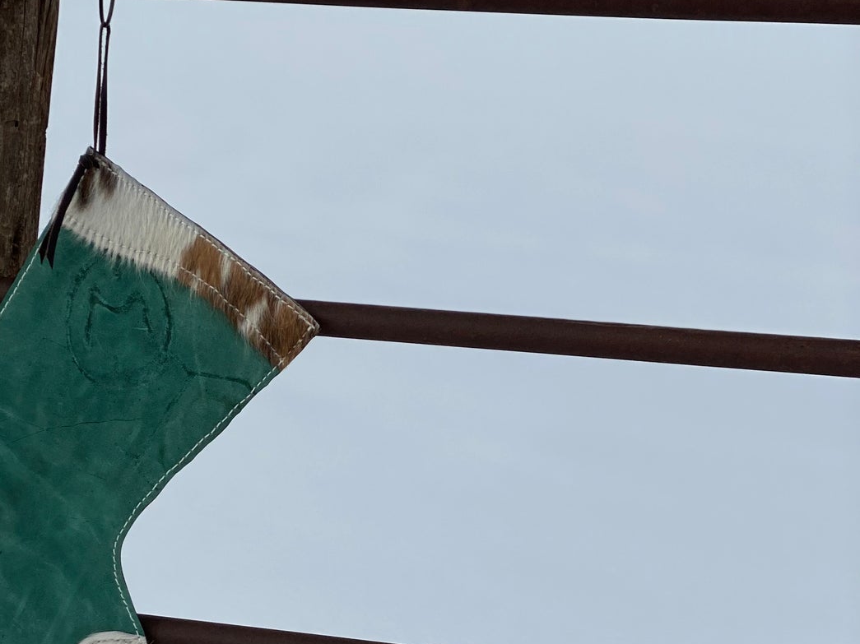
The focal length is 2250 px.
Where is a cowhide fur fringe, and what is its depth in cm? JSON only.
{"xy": [185, 259], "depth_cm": 193.2}
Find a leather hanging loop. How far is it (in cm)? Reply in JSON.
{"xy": [104, 65], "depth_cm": 187.9}
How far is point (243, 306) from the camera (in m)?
1.933
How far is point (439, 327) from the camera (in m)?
1.867
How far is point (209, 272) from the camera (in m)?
1.930
